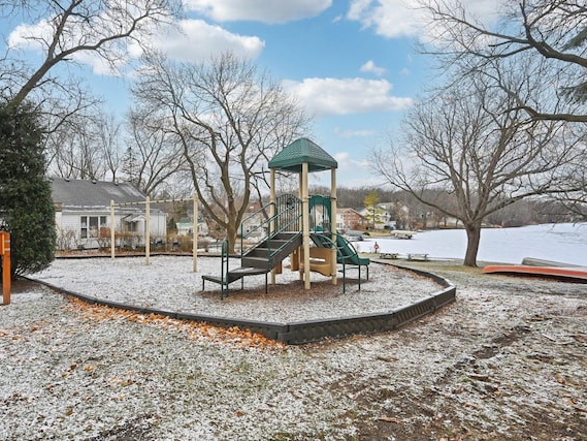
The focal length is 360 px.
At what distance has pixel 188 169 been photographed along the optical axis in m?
23.4

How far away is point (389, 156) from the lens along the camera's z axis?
19272 millimetres

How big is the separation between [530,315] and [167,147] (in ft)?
86.7

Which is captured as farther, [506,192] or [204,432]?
[506,192]

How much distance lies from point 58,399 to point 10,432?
18.4 inches

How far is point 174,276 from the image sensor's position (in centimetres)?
939

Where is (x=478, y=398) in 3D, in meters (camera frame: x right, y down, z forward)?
(1.53, 1.47, 3.05)

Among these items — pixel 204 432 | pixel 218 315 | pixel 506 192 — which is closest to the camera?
pixel 204 432

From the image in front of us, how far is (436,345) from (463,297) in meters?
3.45

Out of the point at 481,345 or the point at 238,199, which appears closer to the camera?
the point at 481,345

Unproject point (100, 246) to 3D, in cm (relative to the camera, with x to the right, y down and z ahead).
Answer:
(-987, 132, 1825)

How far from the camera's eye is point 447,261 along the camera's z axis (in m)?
20.7

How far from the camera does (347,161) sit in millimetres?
18906

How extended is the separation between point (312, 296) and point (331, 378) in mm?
3539

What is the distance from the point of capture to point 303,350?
408 cm

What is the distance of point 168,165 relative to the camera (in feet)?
99.1

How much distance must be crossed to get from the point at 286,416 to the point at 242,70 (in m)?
18.3

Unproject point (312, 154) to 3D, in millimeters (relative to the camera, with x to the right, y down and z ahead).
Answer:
(373, -1348, 7421)

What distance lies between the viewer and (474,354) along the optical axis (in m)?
4.11

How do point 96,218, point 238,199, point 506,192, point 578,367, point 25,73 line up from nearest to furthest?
point 578,367 < point 25,73 < point 506,192 < point 96,218 < point 238,199

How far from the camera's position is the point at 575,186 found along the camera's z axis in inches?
569

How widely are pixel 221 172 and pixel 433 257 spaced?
14.3 meters

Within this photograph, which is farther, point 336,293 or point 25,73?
point 25,73
